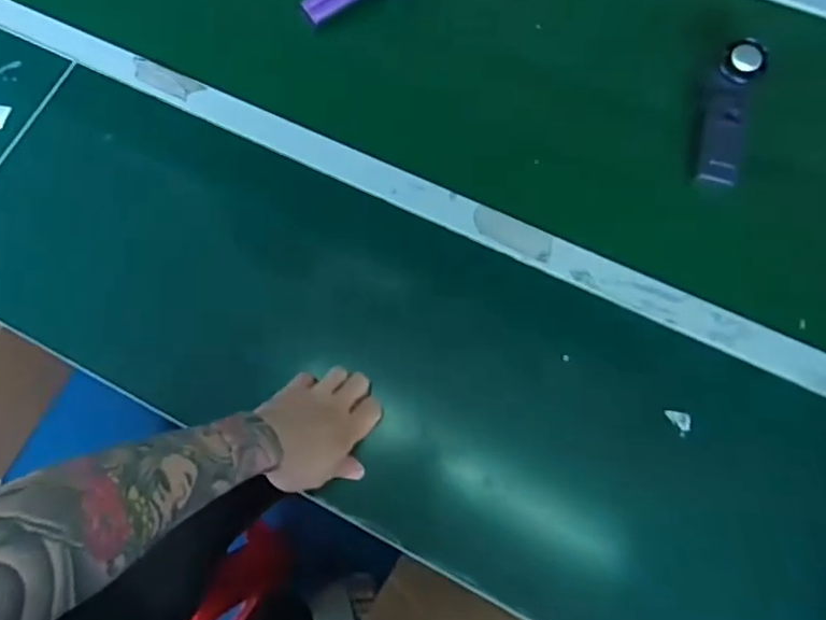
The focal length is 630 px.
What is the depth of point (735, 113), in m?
0.671
